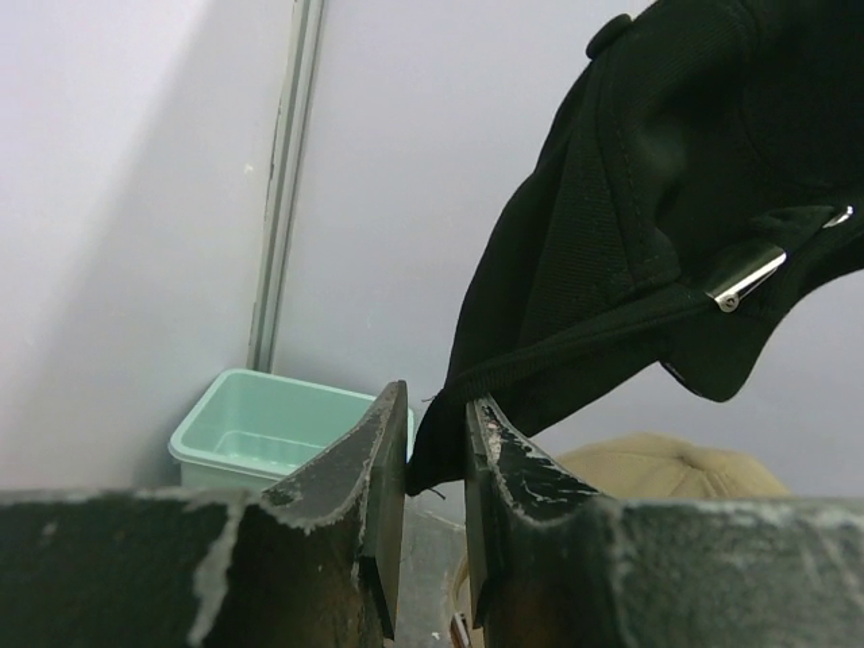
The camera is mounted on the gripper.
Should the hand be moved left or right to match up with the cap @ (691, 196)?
My answer: right.
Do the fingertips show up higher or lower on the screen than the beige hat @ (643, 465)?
In the photo, the fingertips appear higher than the beige hat @ (643, 465).
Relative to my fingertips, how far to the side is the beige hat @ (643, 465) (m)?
Approximately 0.096m right.
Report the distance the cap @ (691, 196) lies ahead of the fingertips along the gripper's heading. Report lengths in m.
That'd be 0.037m.
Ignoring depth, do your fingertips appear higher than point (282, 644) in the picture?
Yes.
